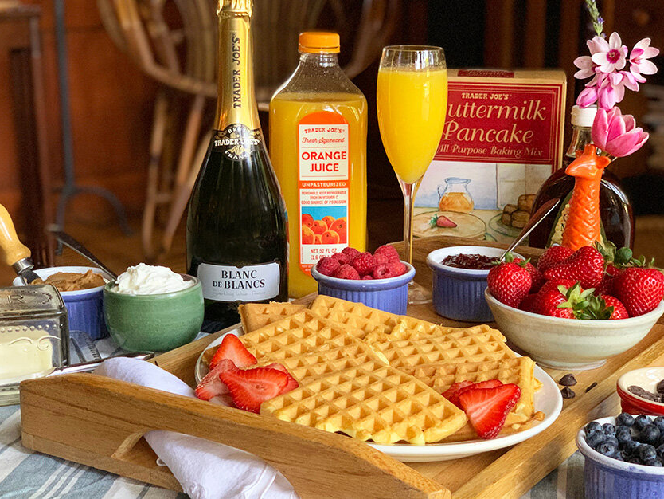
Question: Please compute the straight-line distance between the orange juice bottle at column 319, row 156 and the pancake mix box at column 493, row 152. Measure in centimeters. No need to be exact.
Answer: 19

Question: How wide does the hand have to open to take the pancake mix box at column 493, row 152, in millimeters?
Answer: 113

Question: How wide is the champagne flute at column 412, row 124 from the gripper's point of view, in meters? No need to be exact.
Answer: 0.06

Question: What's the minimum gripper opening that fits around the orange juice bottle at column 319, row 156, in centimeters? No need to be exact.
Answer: 9

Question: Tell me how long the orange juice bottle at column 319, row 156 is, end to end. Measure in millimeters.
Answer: 243

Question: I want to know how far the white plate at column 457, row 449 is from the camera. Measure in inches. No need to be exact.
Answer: 37

